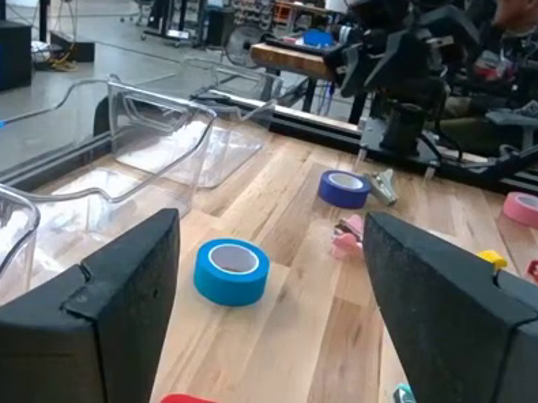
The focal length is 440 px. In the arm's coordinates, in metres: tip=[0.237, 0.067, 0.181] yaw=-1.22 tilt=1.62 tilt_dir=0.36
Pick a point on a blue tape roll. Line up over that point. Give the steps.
Blue tape roll: at (233, 264)
Going straight down, the gripper lands: below the image
Error right in the image ≈ 0.012 m
Error up in the image ≈ 0.229 m
Image right, in the arm's axes = (cos(yaw), sin(yaw)) = (cos(-1.22), sin(-1.22)) = (0.344, -0.939)
Image up, in the arm's axes = (-sin(yaw), cos(yaw)) = (0.939, 0.344)
Move = error right × image right + error up × image up = 0.012 × (0.344, -0.939) + 0.229 × (0.939, 0.344) = (0.219, 0.068) m
New position = tip + move = (0.237, 0.067) + (0.219, 0.068) = (0.456, 0.135) m
Distance to move = √(0.219² + 0.068²) = 0.229 m
Lined up already (within 0.02 m)? 0.229 ≥ 0.02, so no
